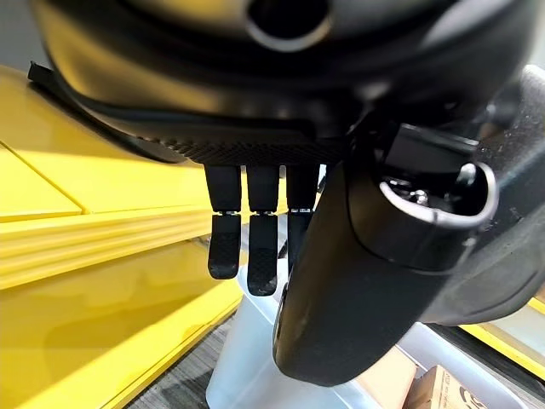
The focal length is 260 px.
Between the surface at 82,62 and the surface at 301,302, what's the distance in cm? Round it.
7 cm

How far is the surface at 352,256 from where the picture was taken in cm? Round it.
5 cm

Identify the one closer to the camera: the surface at 301,302 or the surface at 82,62.
the surface at 82,62

Camera distance of the surface at 267,159 in cm? Round it.
8 cm

